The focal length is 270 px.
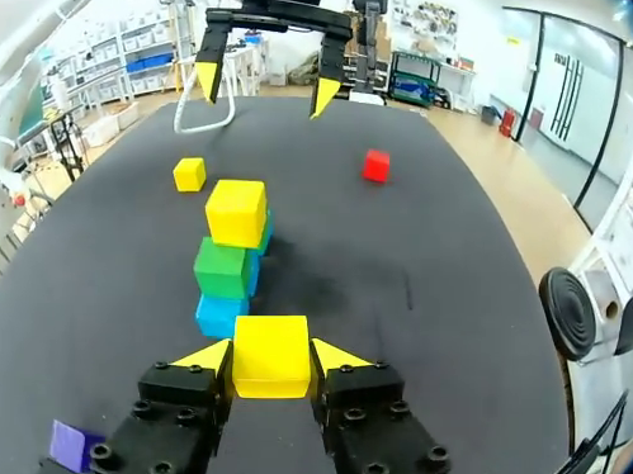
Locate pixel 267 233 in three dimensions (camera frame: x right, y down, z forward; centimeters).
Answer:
(-4.2, -0.3, 22.8)

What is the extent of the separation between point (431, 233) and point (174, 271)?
0.266m

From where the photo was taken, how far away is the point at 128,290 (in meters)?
0.192

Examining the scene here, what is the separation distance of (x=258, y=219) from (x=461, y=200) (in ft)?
0.984

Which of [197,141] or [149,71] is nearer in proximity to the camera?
[197,141]

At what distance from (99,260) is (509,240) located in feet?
1.593

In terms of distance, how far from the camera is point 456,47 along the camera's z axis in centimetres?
311.0

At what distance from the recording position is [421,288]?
0.743ft

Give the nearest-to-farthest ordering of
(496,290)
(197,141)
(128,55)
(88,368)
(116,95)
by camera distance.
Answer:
(88,368)
(496,290)
(197,141)
(128,55)
(116,95)

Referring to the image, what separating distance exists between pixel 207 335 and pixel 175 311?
3.7 cm

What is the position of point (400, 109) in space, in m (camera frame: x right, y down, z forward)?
(0.218, -0.318, 0.599)

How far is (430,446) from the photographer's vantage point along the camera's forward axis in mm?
44

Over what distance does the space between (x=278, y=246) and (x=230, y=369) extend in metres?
0.169

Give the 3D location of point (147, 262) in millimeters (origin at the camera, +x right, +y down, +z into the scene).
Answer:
(-158, 24, 216)

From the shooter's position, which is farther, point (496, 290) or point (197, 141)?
point (197, 141)

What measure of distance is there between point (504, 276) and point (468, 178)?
7.98 inches

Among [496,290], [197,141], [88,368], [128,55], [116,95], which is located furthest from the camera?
[116,95]

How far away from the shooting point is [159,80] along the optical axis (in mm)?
3365

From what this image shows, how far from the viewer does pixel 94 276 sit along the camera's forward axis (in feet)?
0.639

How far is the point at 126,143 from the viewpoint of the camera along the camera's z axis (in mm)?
403

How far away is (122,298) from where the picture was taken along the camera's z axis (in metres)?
0.185

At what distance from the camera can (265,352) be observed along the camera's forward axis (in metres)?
0.091

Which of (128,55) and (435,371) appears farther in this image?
(128,55)
